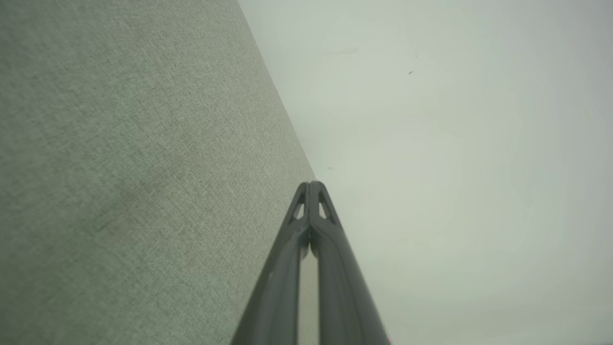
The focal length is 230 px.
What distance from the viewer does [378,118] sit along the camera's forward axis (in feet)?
1.589

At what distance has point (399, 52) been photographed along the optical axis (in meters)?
0.430

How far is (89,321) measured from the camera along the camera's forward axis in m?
0.106

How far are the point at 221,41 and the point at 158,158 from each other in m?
0.201

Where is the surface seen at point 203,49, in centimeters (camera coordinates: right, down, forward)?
(-11.1, -14.3, 24.1)

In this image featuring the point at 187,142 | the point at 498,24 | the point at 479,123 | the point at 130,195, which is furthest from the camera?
the point at 479,123

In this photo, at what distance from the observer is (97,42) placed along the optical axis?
5.37 inches

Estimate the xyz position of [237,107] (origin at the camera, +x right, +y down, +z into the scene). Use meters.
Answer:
(-0.085, -0.092, 0.278)

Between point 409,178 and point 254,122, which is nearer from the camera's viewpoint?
point 254,122

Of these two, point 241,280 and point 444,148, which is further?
point 444,148

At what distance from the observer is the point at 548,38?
0.375m

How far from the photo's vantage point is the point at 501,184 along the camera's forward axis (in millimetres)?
509

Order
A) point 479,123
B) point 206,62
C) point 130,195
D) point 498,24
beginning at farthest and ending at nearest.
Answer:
point 479,123, point 498,24, point 206,62, point 130,195

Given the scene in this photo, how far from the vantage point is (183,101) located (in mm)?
193

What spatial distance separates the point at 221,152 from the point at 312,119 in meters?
0.317

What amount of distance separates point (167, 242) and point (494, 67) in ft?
1.857

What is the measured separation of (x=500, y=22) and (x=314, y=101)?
35.1cm

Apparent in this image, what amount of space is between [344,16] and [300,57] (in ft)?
0.351

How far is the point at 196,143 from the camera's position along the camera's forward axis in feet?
0.634

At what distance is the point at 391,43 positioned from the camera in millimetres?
426

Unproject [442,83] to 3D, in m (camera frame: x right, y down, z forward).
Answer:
(0.258, -0.192, 0.439)

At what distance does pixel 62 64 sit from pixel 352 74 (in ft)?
1.420

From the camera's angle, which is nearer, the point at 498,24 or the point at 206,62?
the point at 206,62
